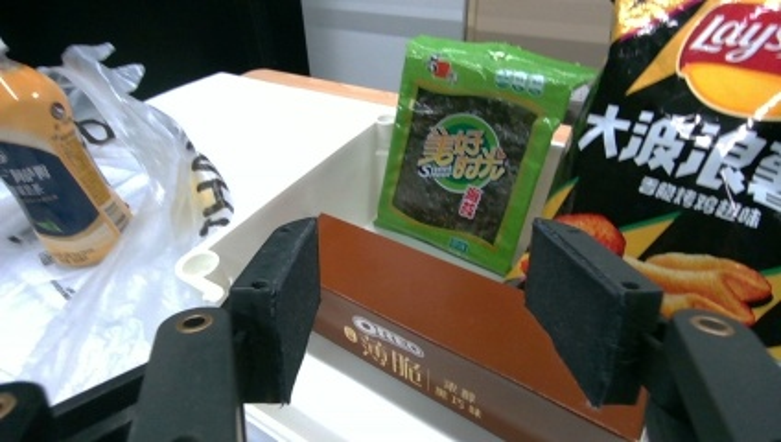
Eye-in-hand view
With x increasing toward the image's left edge, which of the bottle seen at (76, 212) or the green packet seen at (487, 93) has the smaller x?
(a) the bottle (b) the green packet
b
If the bottle seen at (76, 212) slid sideways at a constant speed, which way, left or right, would get it out of the photo later?
(a) right (b) left
a
